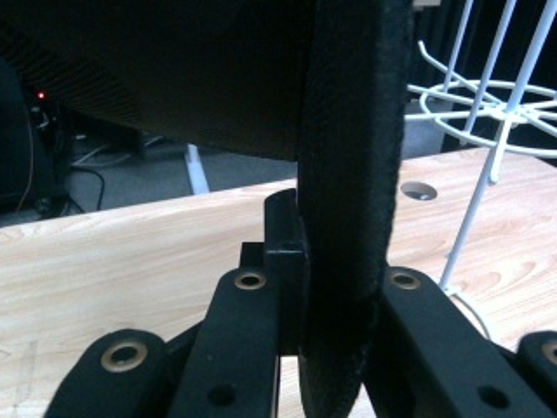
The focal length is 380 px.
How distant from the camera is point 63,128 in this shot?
175.7 centimetres

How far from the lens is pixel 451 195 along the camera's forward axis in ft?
1.71

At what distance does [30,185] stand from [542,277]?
5.006ft

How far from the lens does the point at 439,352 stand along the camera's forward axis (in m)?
0.06

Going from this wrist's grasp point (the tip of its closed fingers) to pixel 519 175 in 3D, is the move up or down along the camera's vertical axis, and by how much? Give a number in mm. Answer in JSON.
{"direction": "up", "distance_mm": 53}

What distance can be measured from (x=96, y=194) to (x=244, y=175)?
0.65m

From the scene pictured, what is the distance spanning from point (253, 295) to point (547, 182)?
24.89 inches

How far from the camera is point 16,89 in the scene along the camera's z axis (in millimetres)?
1190

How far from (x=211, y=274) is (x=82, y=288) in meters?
0.13

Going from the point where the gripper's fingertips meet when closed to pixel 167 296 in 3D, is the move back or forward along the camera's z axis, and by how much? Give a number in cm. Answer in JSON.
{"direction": "forward", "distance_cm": 24.7}

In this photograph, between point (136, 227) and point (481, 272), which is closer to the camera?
point (481, 272)

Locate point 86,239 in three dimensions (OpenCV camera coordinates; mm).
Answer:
(-222, 35, 428)

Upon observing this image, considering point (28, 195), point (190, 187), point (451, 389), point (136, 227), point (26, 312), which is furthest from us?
point (190, 187)

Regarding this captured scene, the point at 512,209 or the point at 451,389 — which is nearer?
the point at 451,389

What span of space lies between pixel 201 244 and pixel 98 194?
4.520 feet

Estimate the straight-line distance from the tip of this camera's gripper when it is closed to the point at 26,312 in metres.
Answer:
0.34

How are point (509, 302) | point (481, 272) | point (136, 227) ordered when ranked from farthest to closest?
point (136, 227)
point (481, 272)
point (509, 302)

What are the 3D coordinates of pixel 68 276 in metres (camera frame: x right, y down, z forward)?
(-0.214, 0.068, 0.379)

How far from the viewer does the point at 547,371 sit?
2.18 inches

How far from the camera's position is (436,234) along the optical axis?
45.0cm

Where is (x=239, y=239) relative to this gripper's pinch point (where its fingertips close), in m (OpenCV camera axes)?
(-0.053, 0.033, 0.322)

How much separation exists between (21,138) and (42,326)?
1.20m

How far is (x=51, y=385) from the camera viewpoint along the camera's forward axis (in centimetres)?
28.3

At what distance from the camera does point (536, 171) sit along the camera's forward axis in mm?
584

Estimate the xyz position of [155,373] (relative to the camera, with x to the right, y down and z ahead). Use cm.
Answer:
(-1.8, 2.4, 5.5)

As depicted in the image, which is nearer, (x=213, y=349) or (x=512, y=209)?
(x=213, y=349)

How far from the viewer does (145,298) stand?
1.171 ft
